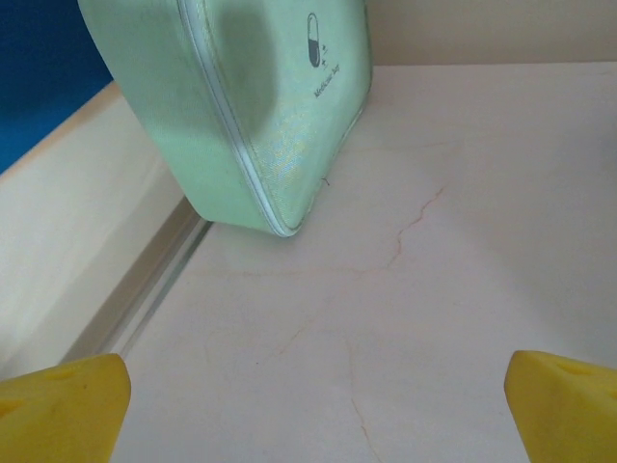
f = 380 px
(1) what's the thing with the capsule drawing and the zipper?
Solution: a medicine bag
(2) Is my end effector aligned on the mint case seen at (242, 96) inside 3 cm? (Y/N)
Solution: N
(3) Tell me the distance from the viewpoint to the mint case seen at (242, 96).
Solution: Depth: 23.2 cm.
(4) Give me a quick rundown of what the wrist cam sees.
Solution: A mint green zippered case with a pill capsule printed on it sits at the upper left on a pale surface with reddish, crack-like veins. Two yellow gripper fingertips show at the lower left and lower right, with nothing held between them. There's a patch of dark blue in the top left corner.
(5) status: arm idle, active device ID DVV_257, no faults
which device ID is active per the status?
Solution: The active device ID is DVV_257.
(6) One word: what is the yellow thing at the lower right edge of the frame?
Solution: gripper
